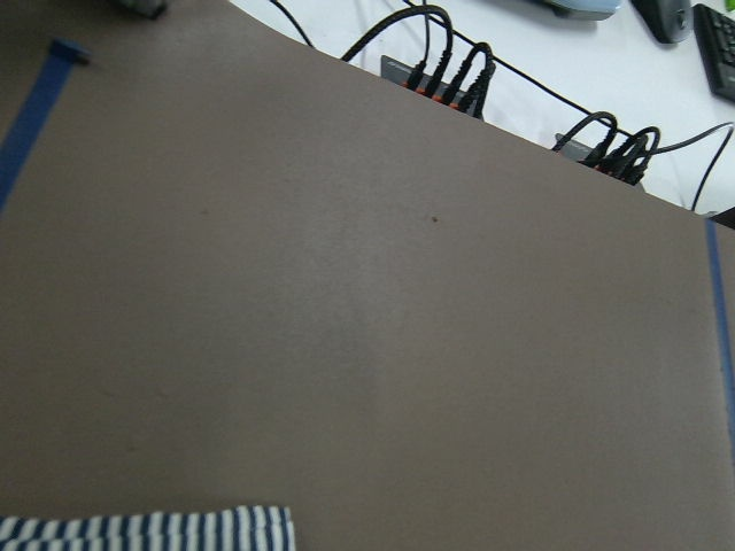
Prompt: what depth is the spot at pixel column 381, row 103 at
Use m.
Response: 0.296 metres.

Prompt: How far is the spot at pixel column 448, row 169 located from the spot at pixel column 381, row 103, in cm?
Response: 5.2 centimetres.

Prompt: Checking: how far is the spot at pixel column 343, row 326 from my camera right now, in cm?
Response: 24.2 centimetres.

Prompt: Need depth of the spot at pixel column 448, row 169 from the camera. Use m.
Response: 0.300 metres.

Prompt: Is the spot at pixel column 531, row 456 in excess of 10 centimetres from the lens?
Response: Yep.

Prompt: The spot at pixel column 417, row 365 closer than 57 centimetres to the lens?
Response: Yep.

